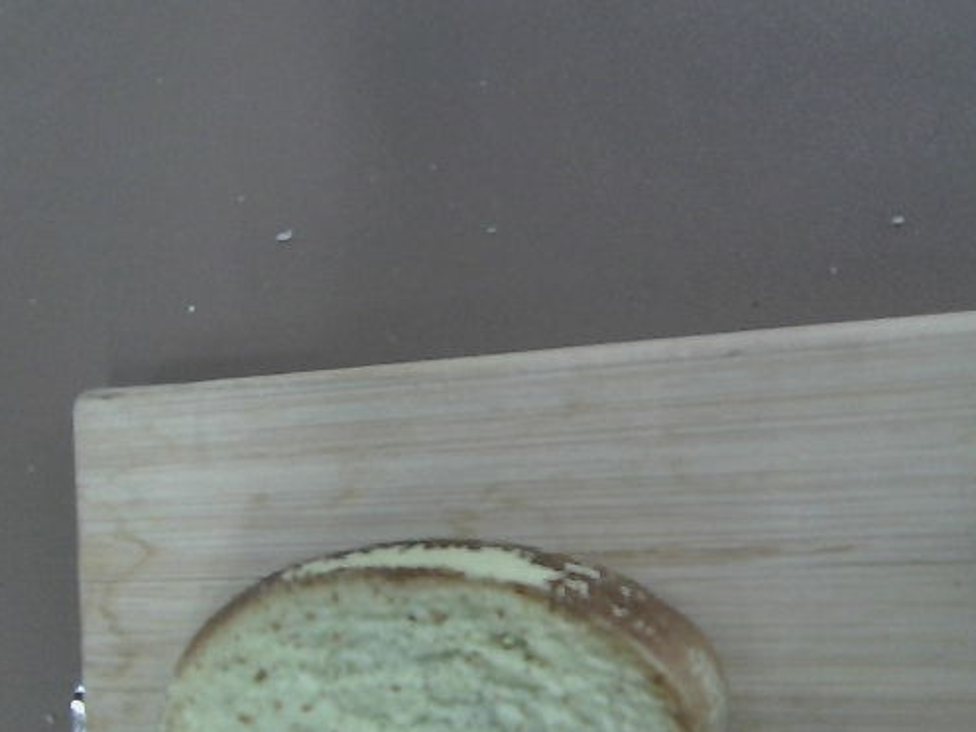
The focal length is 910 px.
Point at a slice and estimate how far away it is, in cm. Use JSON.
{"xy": [424, 671], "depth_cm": 15.1}
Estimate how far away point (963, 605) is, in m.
0.151
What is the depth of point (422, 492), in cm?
17.6
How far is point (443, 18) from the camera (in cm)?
20.4
